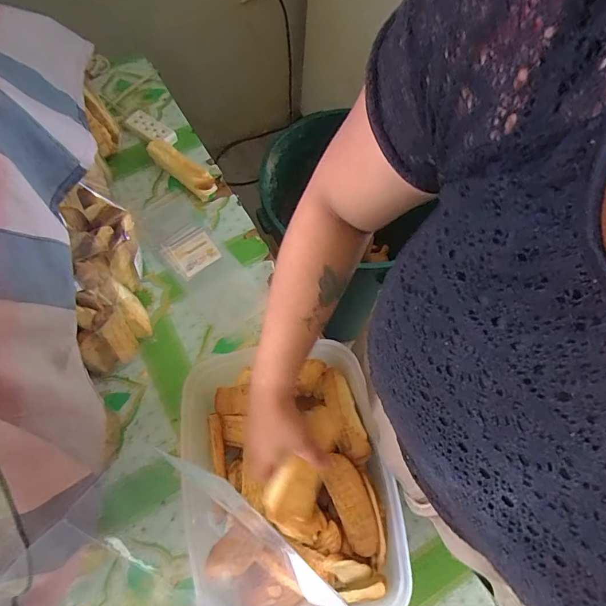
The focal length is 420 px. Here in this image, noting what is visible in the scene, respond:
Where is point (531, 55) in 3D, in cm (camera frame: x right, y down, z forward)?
(8.4, -9.0, 15.9)

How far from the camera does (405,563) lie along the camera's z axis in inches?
17.61

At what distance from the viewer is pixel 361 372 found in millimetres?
539

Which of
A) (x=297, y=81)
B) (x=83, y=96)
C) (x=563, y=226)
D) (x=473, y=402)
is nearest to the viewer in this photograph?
(x=563, y=226)

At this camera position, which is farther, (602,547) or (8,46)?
(8,46)

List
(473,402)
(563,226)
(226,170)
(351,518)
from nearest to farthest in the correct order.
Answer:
(563,226), (473,402), (351,518), (226,170)

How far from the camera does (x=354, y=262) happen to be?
0.385 m

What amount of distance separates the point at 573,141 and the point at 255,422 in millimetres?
348

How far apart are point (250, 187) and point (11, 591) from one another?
53.14 inches

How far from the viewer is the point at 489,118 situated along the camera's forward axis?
0.177 m

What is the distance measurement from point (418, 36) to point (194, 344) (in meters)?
0.579

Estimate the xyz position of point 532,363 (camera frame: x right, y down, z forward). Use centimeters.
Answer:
(9.4, 2.5, 17.3)

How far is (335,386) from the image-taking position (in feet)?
1.930

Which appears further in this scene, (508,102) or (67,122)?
(67,122)

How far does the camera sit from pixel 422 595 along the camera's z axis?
55.3 cm

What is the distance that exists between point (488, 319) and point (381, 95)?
0.480 ft

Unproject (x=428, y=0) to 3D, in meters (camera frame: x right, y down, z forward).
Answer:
(0.057, -0.138, 0.199)

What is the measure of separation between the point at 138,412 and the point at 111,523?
156 millimetres

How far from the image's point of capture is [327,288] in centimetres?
38.7

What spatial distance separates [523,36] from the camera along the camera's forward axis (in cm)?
16.1

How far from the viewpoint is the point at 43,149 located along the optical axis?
50.0cm

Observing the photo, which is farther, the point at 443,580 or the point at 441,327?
the point at 443,580

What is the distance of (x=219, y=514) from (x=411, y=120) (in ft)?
1.705
